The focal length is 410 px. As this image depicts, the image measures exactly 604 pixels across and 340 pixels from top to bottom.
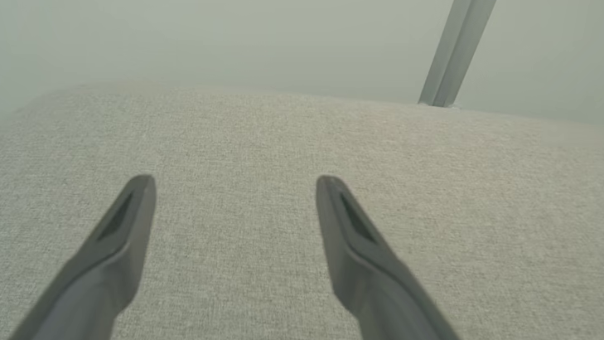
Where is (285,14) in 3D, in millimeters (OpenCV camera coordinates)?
(-27, -267, 688)

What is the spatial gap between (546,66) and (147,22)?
72.4cm

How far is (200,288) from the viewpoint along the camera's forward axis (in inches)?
8.64

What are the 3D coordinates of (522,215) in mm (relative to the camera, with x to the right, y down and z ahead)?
(158, 32, 322)

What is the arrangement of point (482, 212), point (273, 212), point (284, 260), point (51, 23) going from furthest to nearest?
point (51, 23) → point (482, 212) → point (273, 212) → point (284, 260)

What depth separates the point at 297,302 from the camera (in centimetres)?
22.5

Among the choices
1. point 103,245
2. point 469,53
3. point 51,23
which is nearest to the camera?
point 103,245

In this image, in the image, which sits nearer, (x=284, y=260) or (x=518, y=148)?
(x=284, y=260)

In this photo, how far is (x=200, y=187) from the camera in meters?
0.288

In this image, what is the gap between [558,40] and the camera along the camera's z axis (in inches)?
30.81

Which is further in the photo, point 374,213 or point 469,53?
point 469,53

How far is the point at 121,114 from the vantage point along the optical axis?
36.7 centimetres

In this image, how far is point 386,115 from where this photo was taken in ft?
1.465

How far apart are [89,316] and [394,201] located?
266 mm

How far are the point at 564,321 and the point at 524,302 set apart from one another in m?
0.021

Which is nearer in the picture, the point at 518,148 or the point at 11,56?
the point at 518,148

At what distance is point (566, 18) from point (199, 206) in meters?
0.766

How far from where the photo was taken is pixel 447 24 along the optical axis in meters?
0.737

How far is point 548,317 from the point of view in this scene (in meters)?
0.250

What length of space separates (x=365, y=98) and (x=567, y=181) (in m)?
0.457

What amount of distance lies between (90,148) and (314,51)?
502 mm

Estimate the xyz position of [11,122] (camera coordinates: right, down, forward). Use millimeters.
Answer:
(-289, -49, 354)

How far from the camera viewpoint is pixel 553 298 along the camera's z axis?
0.261 m
